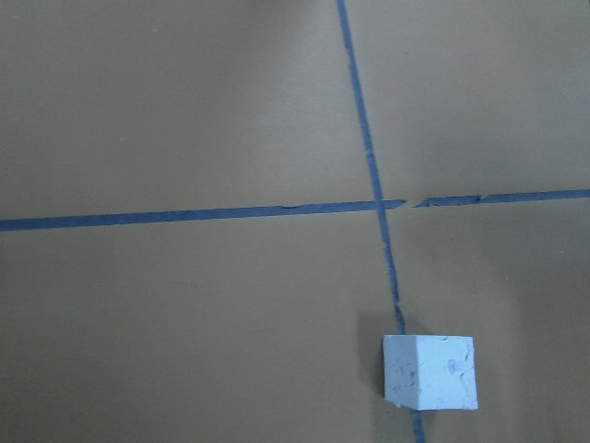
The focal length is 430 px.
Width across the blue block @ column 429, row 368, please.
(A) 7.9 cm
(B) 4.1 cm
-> A
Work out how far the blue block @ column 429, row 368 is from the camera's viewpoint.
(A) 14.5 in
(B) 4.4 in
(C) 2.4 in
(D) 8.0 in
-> A
